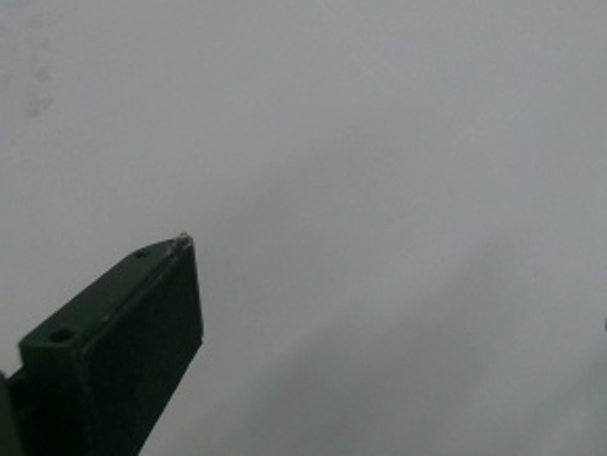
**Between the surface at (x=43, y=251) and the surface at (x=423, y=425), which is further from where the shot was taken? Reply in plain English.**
I'd go with the surface at (x=43, y=251).

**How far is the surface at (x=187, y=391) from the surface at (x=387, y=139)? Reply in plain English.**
About 11 centimeters apart.

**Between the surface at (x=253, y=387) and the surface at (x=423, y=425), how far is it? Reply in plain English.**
About 5 centimeters, straight-line.

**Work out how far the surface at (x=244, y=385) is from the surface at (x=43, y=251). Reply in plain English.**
About 9 centimeters, straight-line.

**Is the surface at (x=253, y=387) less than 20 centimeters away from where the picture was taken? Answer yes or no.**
yes

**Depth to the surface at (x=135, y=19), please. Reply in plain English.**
About 24 centimeters.

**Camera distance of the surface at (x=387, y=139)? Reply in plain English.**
It's about 17 centimeters away.

